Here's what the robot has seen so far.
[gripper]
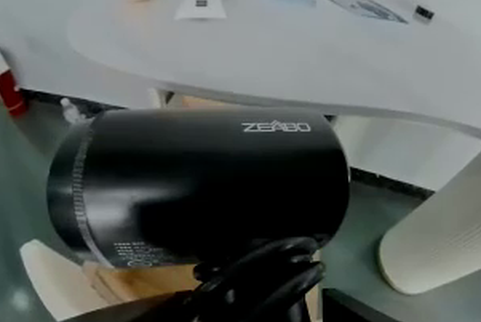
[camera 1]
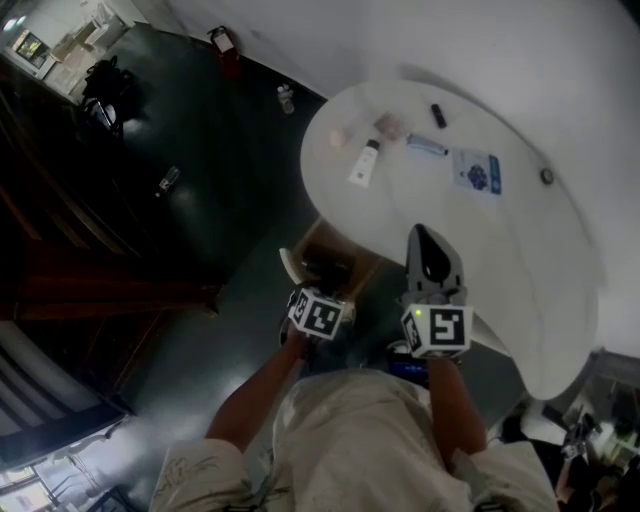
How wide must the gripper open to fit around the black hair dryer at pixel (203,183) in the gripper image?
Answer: 67 millimetres
